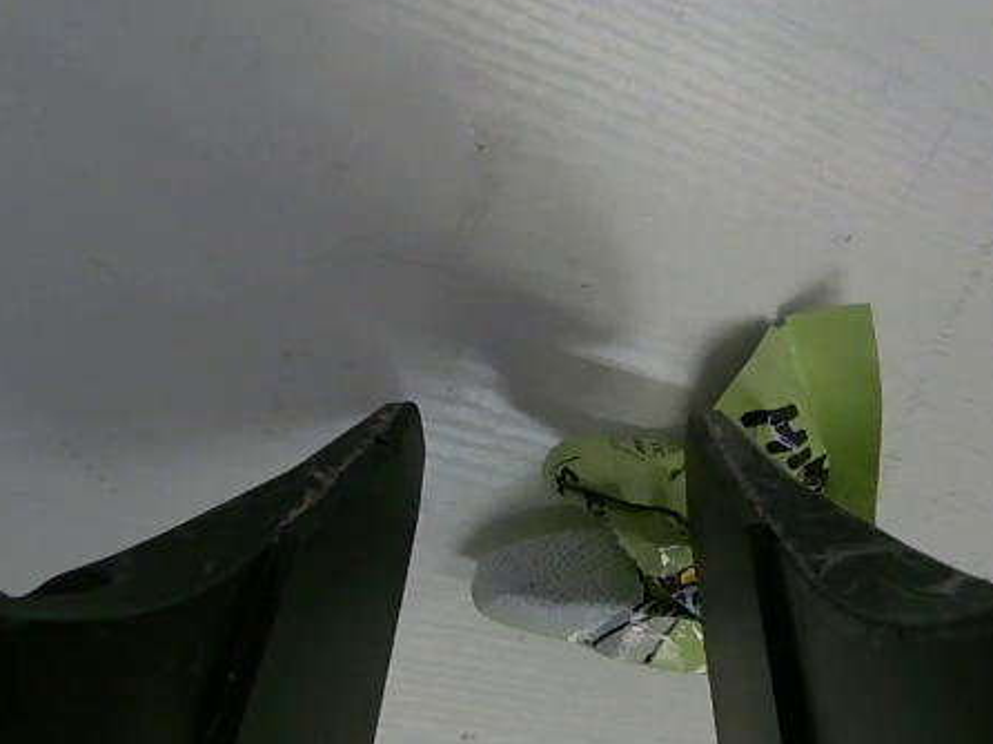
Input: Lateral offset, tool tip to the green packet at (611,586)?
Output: right 1.1 cm
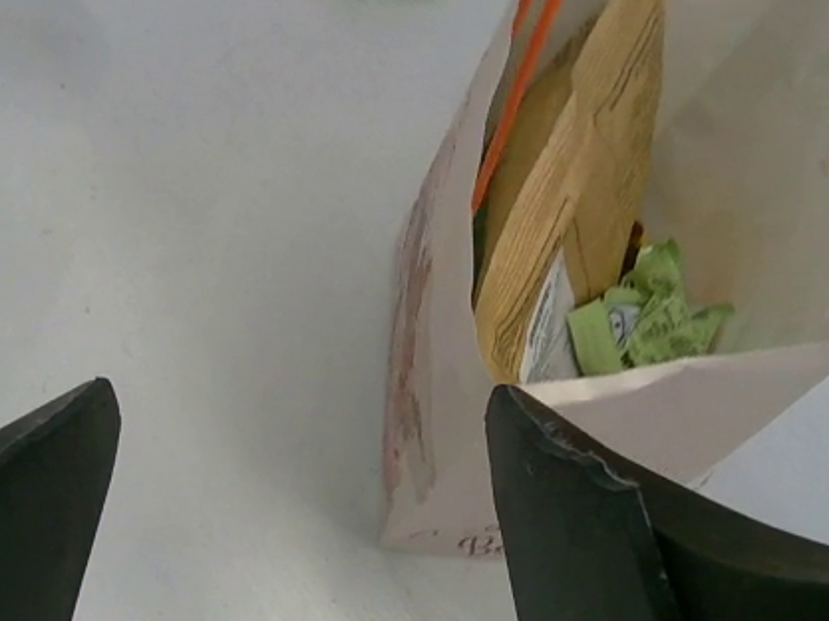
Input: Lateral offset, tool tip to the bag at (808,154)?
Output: right 21.3 cm
